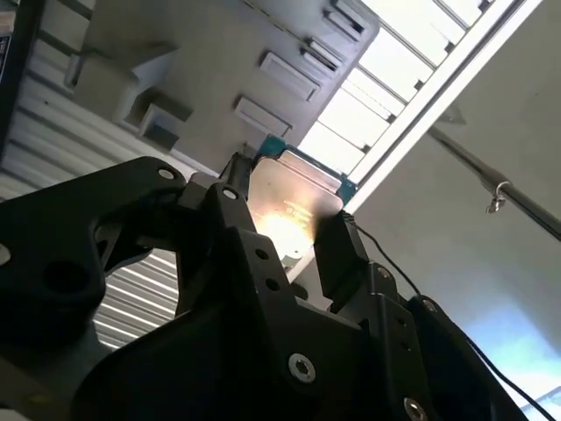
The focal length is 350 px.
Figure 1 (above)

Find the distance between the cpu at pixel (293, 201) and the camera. 14.5 centimetres
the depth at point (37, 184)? 38.5 centimetres
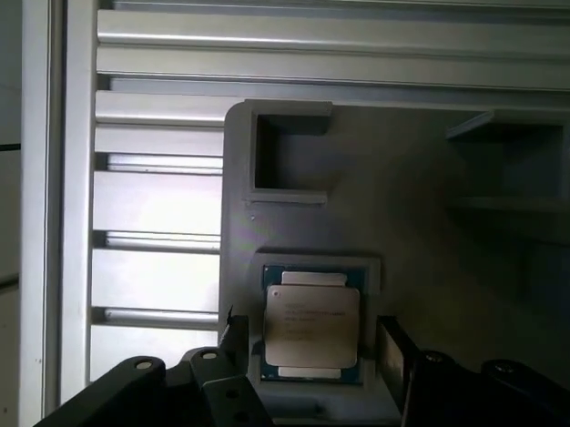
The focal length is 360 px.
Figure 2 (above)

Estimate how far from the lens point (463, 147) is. 17.1 centimetres
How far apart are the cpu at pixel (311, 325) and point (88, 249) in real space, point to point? 11.9 centimetres
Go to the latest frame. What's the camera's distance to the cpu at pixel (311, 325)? 16.0 centimetres
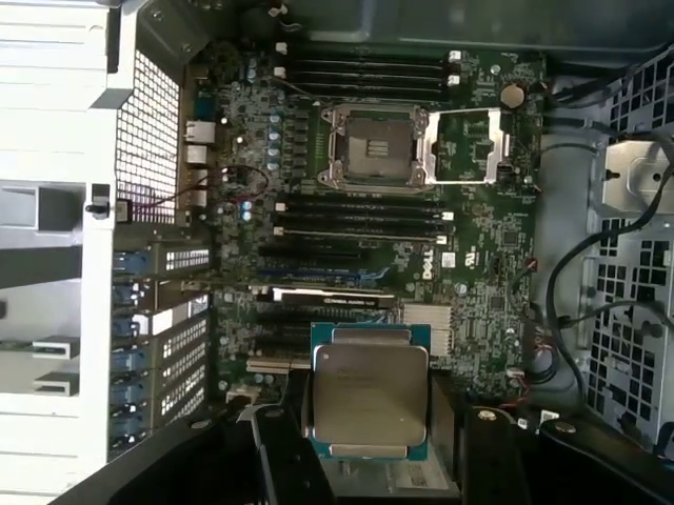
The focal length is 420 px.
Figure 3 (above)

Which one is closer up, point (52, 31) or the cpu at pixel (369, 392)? the cpu at pixel (369, 392)
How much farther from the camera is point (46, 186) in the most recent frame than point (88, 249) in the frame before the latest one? 21.0 centimetres
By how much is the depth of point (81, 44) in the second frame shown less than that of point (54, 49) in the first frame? 13.6 centimetres
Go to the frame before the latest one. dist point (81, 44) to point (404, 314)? 20.9 centimetres
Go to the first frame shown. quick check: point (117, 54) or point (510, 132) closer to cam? point (117, 54)
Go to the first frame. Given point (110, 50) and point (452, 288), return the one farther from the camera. point (452, 288)
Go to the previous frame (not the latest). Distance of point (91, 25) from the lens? 17.9 centimetres
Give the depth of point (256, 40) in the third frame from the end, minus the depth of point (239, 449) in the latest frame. 20.7 centimetres
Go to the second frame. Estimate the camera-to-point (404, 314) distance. 17.5 centimetres
